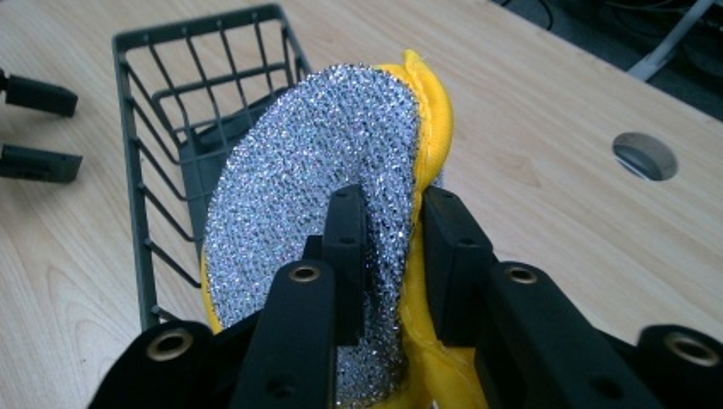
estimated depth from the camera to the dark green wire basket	9.1 inches
